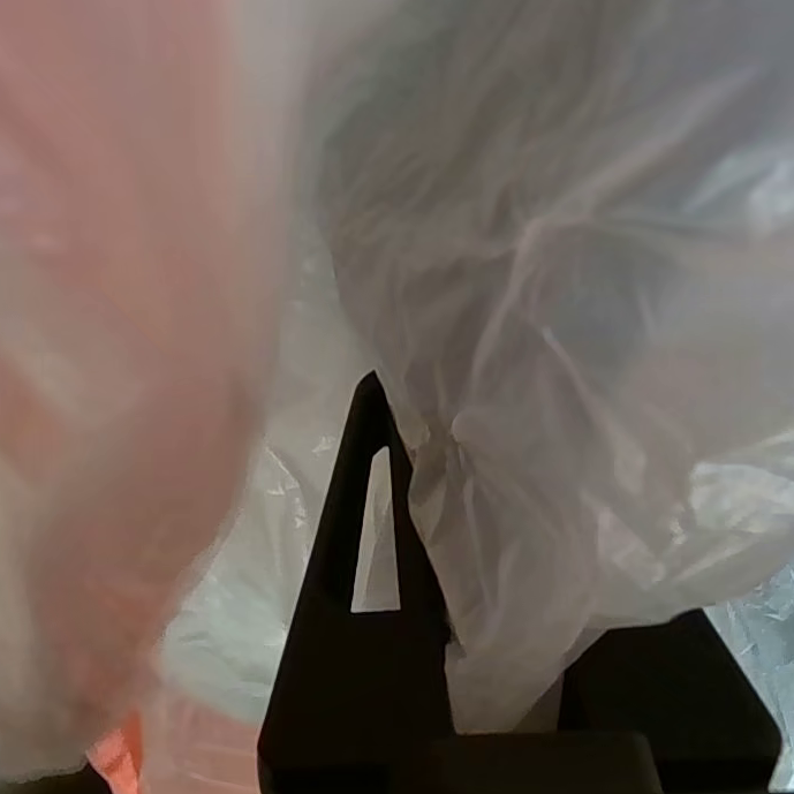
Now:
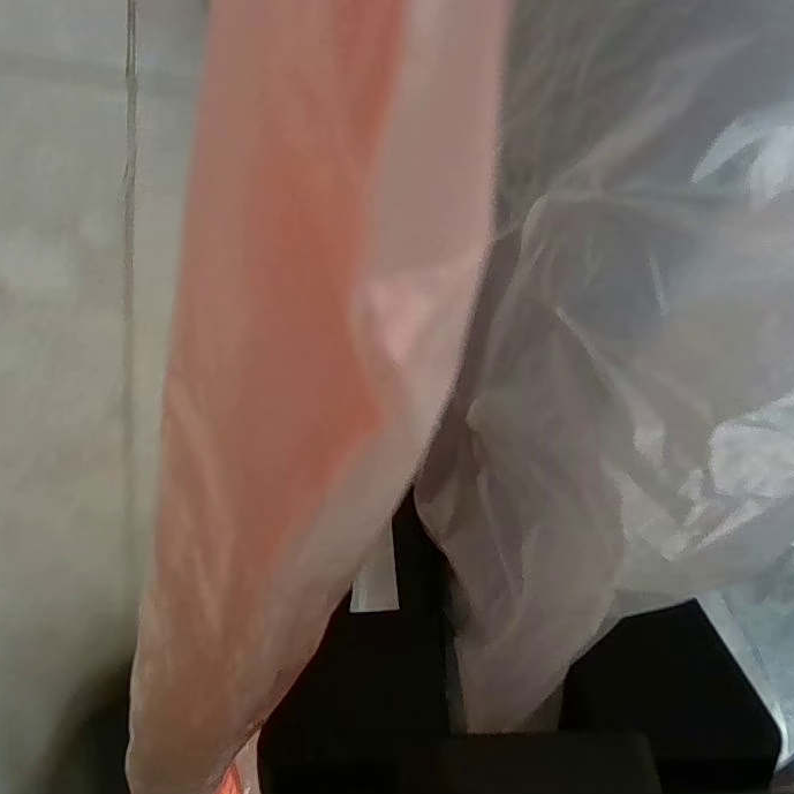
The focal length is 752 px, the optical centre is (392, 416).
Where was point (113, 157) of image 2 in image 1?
hidden
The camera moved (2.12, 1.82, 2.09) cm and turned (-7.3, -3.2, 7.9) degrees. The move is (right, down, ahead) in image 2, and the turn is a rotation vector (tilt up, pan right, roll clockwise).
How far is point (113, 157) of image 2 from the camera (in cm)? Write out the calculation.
Same point in image 1: hidden, so can't triangulate
Estimated depth ≈ 31.0 cm
